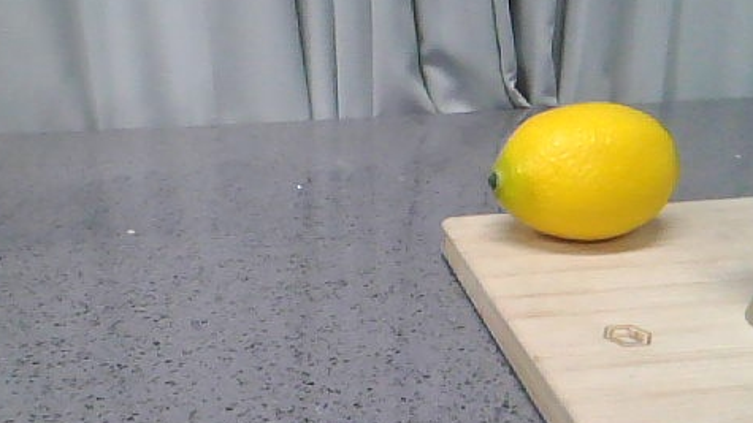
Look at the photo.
- Is the lemon under 5cm wide?
A) No B) Yes
- A) No
- In which direction, left or right, would the lemon need to slide to be horizontally centred in this wrist-camera image?
A) right B) left
- B) left
